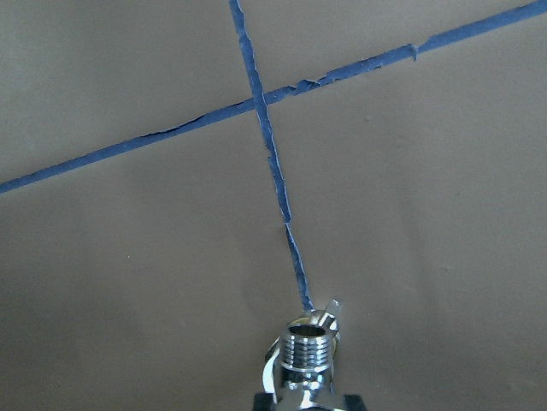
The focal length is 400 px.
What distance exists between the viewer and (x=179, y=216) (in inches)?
13.91

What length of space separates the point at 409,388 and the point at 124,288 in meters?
0.260

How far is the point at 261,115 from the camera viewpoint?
33.3cm

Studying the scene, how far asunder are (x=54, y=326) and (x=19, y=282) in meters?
0.060

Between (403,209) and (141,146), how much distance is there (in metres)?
0.237

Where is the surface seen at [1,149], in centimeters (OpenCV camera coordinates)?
(-28.4, -5.7, 41.0)

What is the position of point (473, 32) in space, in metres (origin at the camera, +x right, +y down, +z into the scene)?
(0.146, -0.126, 0.289)

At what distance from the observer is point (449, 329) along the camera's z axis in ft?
0.964

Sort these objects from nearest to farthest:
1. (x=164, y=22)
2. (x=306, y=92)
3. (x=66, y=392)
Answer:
(x=306, y=92)
(x=164, y=22)
(x=66, y=392)

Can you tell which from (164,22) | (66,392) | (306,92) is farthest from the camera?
(66,392)

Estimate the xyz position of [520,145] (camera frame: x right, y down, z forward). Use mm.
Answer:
(176, -42, 281)

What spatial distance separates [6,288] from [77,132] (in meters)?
0.181

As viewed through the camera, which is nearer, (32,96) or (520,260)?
(520,260)

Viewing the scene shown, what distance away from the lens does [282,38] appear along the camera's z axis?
32.8 cm

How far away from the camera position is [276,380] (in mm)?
151

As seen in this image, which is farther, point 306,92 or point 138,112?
point 138,112

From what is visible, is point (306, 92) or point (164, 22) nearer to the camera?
point (306, 92)

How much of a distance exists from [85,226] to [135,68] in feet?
0.516

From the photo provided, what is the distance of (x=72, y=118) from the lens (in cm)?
38.6

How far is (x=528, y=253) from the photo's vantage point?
0.280 m

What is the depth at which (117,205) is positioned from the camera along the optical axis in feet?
1.217

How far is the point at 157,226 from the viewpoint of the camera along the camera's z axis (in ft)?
1.179

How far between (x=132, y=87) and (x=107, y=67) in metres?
0.036
